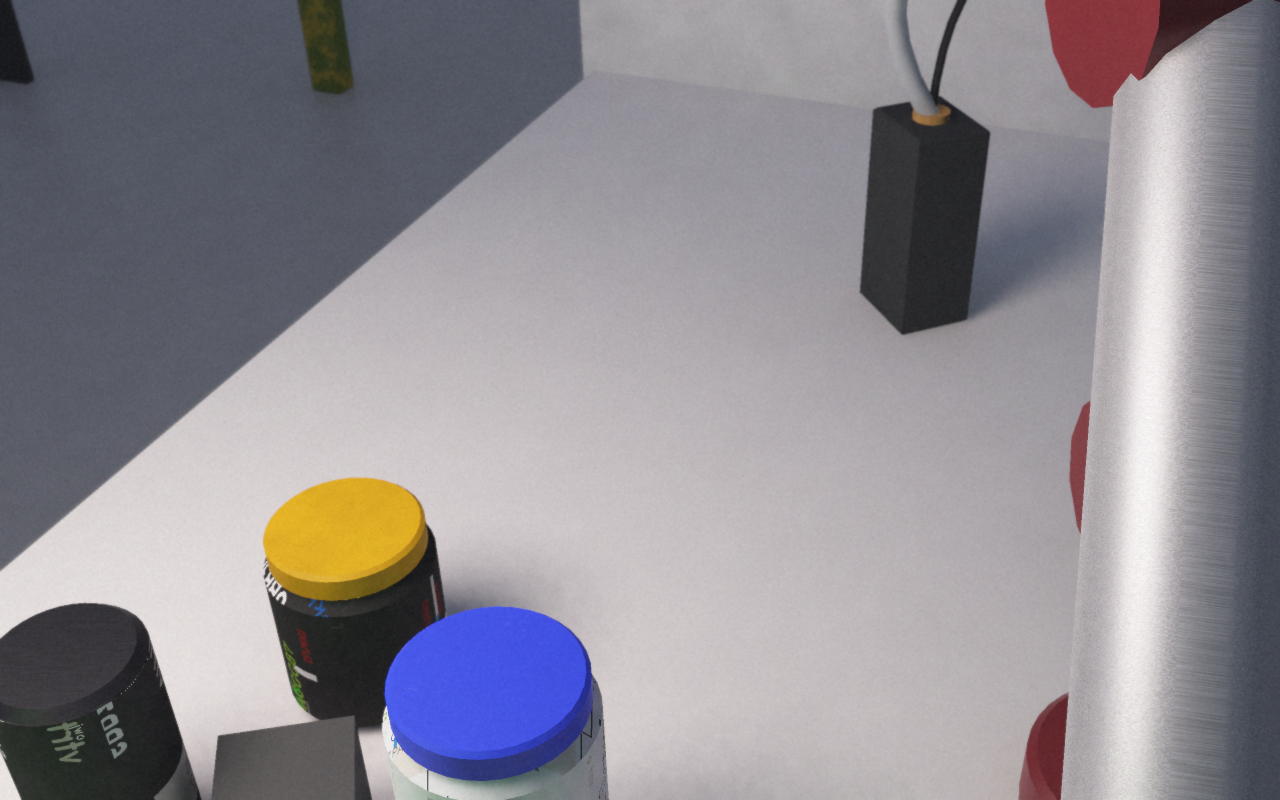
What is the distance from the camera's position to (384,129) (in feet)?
10.795

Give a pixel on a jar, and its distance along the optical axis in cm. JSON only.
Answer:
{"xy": [349, 591], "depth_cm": 61.8}

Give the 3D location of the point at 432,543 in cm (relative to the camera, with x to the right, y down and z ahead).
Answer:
(-9.9, 6.8, 65.8)

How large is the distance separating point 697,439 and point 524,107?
2.645 meters

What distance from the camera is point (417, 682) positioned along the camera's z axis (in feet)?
1.650

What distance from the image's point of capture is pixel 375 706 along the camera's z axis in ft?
2.154

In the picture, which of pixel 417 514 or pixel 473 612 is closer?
pixel 473 612

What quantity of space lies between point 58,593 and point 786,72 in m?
0.799

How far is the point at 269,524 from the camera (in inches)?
25.38

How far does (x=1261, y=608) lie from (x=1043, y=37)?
86.8cm

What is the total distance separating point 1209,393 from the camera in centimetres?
40.5

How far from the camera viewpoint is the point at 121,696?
1.755 ft

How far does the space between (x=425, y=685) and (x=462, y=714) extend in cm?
2.1

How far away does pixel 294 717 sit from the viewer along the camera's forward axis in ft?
2.221

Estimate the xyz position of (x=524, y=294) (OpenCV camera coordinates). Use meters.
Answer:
(-0.084, -0.077, 1.004)

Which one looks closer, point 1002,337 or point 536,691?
point 536,691

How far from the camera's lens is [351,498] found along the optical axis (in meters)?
0.659

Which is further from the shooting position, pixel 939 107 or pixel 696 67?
pixel 696 67
